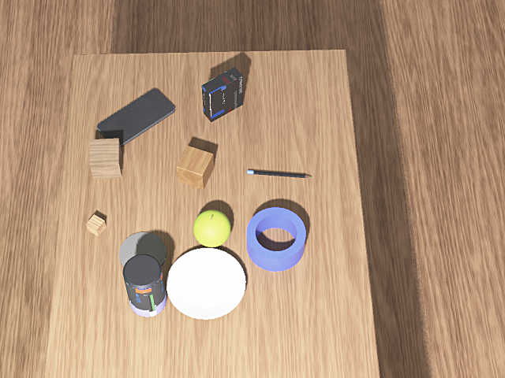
### distance camera the pencil near column 278, row 174
Roughly is fine.
That's 1.8 metres.

### Could you check which is nearer to the camera, the phone near column 136, row 117 or point column 57, row 117?
That's the phone near column 136, row 117.

### distance from point column 138, row 278 to the pencil near column 278, row 174? Roughly is fine.
0.4 metres or so.

### Could you tell me how far apart the cube near column 95, row 225 and the phone near column 136, row 117 really are? Roughly is fine.
Roughly 0.3 metres in a straight line.

### Estimate the distance from the camera to the cube near column 95, row 225. Roughly is fine.
1.8 metres.

### Give an estimate of the distance between point column 147, row 309 and point column 140, row 190. Roughly is fine.
~0.3 metres

### Quick one: depth of point column 138, row 278? Roughly is fine.
Estimated at 1.6 metres.

